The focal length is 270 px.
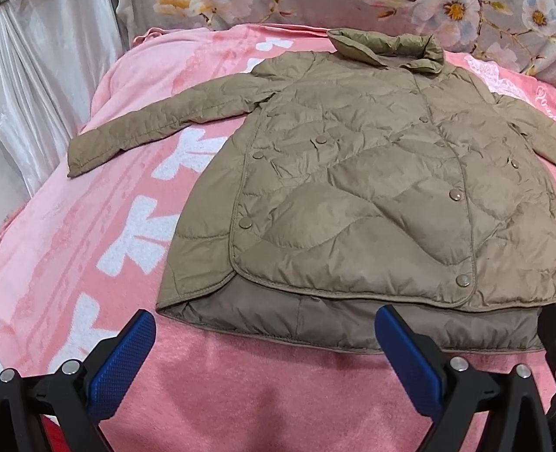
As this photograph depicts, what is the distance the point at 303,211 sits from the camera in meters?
0.230

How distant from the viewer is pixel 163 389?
0.184 meters

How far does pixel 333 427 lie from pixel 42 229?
1.590 ft

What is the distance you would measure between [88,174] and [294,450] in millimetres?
494

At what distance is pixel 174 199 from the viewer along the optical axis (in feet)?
1.031

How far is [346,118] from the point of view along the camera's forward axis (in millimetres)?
320

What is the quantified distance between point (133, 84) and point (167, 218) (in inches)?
16.66

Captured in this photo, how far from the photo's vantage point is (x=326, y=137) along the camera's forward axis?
311 mm

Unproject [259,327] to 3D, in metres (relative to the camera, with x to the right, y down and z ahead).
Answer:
(-0.013, 0.074, 0.186)

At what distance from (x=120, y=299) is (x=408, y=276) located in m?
0.268

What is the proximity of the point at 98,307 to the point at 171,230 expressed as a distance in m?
0.123

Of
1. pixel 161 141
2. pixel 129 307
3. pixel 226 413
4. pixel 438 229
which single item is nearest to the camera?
pixel 226 413

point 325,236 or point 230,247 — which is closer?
point 325,236

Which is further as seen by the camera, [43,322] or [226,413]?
[43,322]

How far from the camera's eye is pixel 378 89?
365 mm

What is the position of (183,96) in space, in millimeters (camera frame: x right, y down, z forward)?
(-178, -249, 448)

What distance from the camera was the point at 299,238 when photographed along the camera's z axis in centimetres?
21.5

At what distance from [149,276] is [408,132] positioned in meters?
0.340

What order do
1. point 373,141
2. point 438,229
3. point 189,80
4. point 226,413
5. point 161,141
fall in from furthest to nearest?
point 189,80 > point 161,141 > point 373,141 > point 438,229 > point 226,413

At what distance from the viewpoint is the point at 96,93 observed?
512mm

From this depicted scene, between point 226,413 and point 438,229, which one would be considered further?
point 438,229

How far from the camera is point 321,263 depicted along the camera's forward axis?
0.190m

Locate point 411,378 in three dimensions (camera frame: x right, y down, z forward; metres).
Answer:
(0.047, 0.052, 0.073)
